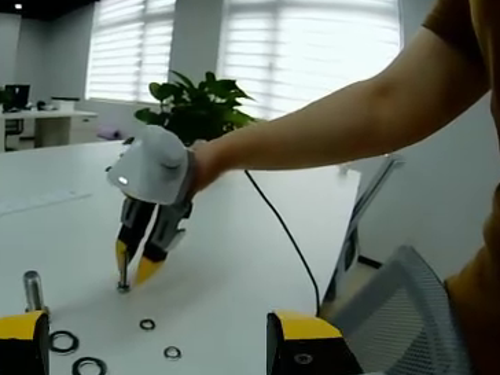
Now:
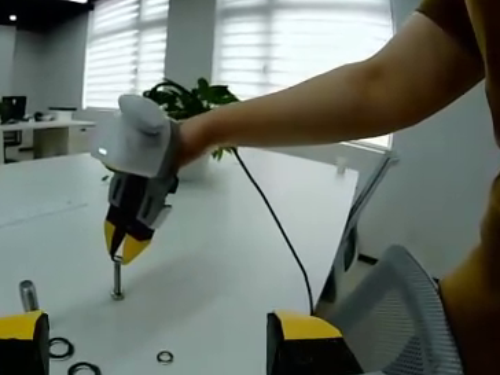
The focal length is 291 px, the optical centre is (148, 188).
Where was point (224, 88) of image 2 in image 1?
[232, 82]
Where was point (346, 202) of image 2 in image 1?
[349, 203]
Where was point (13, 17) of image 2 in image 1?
[18, 5]
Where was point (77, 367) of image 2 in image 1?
[82, 362]
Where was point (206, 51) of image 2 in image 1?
[212, 45]
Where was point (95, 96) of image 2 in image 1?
[98, 87]
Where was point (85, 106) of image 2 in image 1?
[88, 97]
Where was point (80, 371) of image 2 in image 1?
[85, 366]
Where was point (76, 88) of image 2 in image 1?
[79, 78]
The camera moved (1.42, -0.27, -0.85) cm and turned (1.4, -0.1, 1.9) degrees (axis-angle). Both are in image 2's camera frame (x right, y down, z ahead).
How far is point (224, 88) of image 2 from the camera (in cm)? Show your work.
Same point in image 1: (232, 82)
Lens distortion: too large to triangulate
Estimated depth ≈ 92.8 cm
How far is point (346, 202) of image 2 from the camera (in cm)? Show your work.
Same point in image 1: (349, 203)
Lens distortion: too large to triangulate
Estimated depth ≈ 90.0 cm
